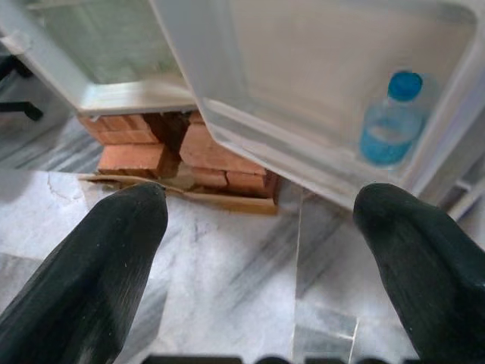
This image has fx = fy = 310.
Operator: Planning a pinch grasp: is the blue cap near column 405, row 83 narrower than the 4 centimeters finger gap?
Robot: Yes
